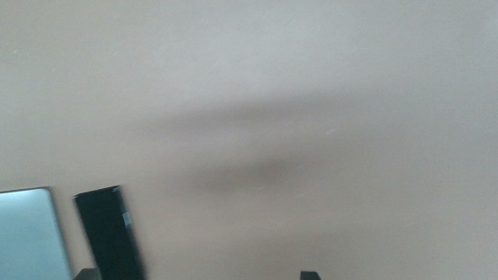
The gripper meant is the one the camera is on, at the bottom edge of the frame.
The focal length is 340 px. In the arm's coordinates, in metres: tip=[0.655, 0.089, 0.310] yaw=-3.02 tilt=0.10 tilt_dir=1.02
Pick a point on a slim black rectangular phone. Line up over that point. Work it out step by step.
Slim black rectangular phone: at (110, 236)
Where the gripper would land: (230, 153)
Gap right in the image: about -0.181 m
Gap up in the image: about -0.126 m
Image right, in the arm's axes = (cos(yaw), sin(yaw)) = (cos(-3.02), sin(-3.02)) = (-0.993, -0.121)
Image up, in the arm's axes = (-sin(yaw), cos(yaw)) = (0.121, -0.993)
Move = gap right * image right + gap up * image up = -0.181 * (-0.993, -0.121) + (-0.126) * (0.121, -0.993) = (0.164, 0.147) m
Goal = tip + move = (0.655, 0.089) + (0.164, 0.147) = (0.819, 0.236) m
Length of the move = sqrt(0.164^2 + 0.147^2) = 0.220 m
Lined up to begin with (within 0.02 m)? 0.220 >= 0.02, so no
